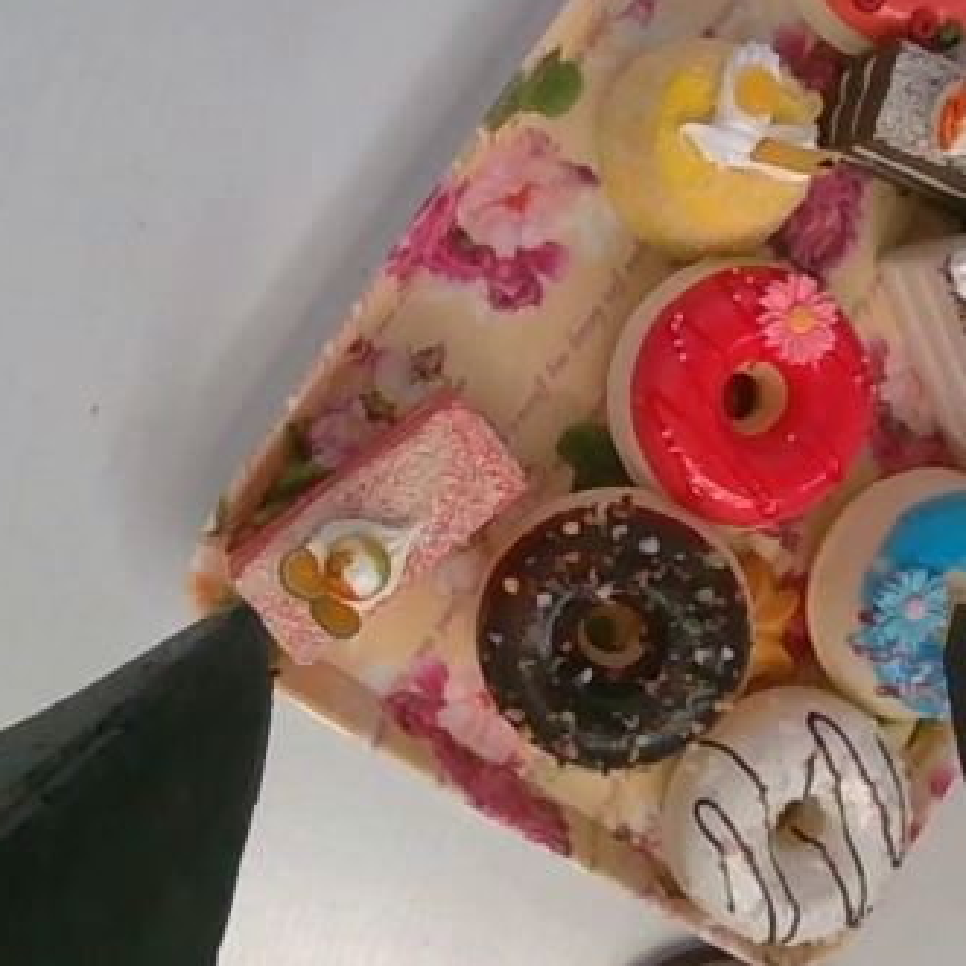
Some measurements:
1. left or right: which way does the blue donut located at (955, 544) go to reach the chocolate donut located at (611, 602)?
left
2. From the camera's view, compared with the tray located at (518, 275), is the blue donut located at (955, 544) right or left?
right
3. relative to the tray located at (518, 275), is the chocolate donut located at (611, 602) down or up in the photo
down
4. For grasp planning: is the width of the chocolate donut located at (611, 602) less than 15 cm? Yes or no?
yes
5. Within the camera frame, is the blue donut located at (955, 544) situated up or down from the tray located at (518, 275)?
down
